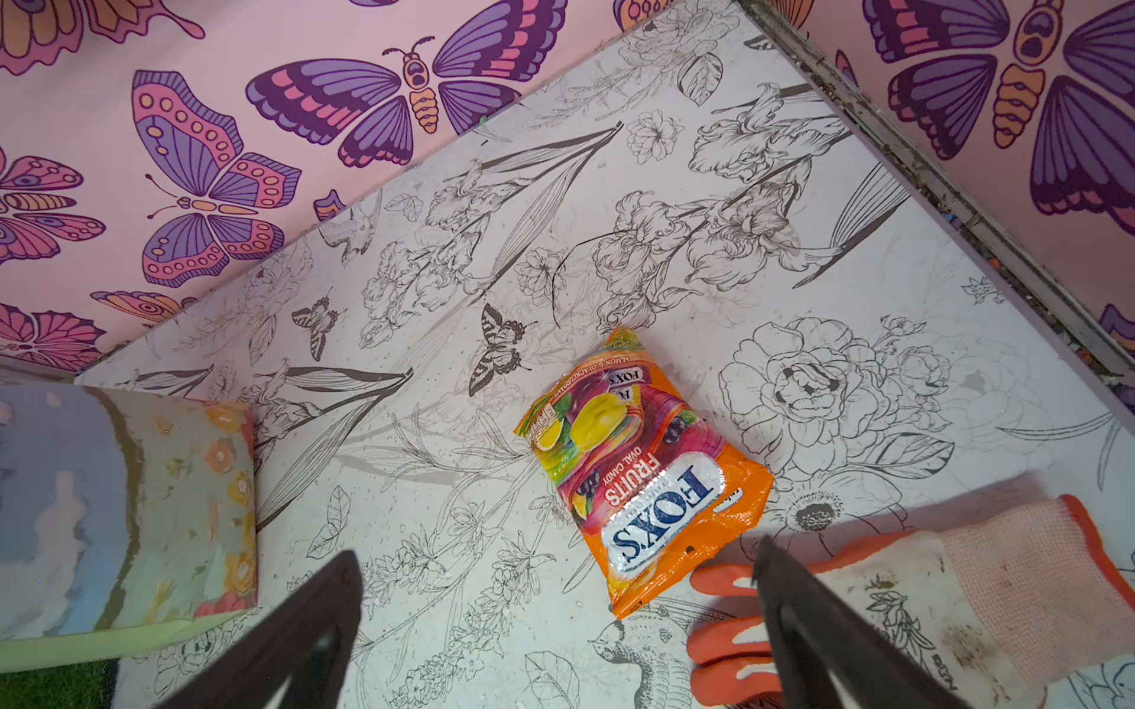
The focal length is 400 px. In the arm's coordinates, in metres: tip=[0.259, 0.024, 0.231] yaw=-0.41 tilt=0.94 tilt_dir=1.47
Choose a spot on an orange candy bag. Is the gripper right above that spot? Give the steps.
Orange candy bag: pixel (664, 493)
Going straight down, the gripper lands at: (667, 546)
Gap right in the picture ≈ 0.003 m
Gap up in the picture ≈ 0.031 m
Picture right, in the arm's axes = (cos(yaw), sin(yaw)) = (cos(-0.41), sin(-0.41)) = (0.917, -0.399)
Picture up, in the arm's axes = (-sin(yaw), cos(yaw)) = (0.399, 0.917)
Move = gap right * picture right + gap up * picture up = 0.003 * (0.917, -0.399) + 0.031 * (0.399, 0.917) = (0.015, 0.027) m
Goal = tip + move = (0.259, 0.024) + (0.015, 0.027) = (0.274, 0.051) m
Length of the move = sqrt(0.015^2 + 0.027^2) = 0.031 m
Lined up (within 0.02 m)? 0.031 >= 0.02, so no
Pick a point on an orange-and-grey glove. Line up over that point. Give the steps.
Orange-and-grey glove: pixel (1002, 601)
Going straight down, the gripper lands at: (667, 546)
Gap right in the picture ≈ 0.166 m
Gap up in the picture ≈ -0.023 m
Picture right, in the arm's axes = (cos(yaw), sin(yaw)) = (cos(-0.41), sin(-0.41)) = (0.917, -0.399)
Picture up, in the arm's axes = (-sin(yaw), cos(yaw)) = (0.399, 0.917)
Move = gap right * picture right + gap up * picture up = 0.166 * (0.917, -0.399) + (-0.023) * (0.399, 0.917) = (0.143, -0.087) m
Goal = tip + move = (0.259, 0.024) + (0.143, -0.087) = (0.402, -0.063) m
Length of the move = sqrt(0.143^2 + (-0.087)^2) = 0.167 m
Lined up before moving (within 0.02 m)? 0.167 >= 0.02, so no
